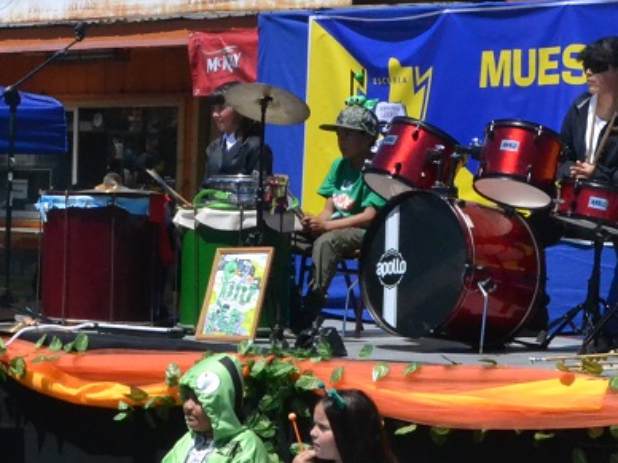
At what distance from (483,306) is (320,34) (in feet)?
13.8

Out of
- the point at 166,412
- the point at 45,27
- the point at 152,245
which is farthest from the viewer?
the point at 45,27

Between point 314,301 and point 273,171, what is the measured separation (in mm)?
2630

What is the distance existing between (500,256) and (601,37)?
2530mm

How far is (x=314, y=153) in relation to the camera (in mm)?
12567

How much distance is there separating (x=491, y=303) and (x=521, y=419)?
177 centimetres

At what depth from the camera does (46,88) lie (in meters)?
17.2

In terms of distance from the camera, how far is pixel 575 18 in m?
11.4

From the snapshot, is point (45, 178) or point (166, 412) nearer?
point (166, 412)

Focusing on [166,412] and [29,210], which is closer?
[166,412]

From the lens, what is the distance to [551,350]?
959cm

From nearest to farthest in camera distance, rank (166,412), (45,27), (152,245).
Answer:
(166,412) → (152,245) → (45,27)

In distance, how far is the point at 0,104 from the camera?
10865 mm

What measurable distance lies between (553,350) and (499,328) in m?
0.55

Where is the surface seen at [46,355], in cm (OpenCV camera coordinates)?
(-128, 60, 906)

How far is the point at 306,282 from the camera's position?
446 inches

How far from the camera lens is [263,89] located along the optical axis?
10.1 meters

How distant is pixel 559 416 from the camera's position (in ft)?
23.8

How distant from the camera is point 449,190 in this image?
372 inches

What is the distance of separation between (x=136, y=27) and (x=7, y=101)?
448 centimetres

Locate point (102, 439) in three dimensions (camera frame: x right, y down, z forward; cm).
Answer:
(-98, 100, 888)

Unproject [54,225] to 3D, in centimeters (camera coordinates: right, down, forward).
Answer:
(-140, -4, 1025)

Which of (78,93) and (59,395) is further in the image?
(78,93)
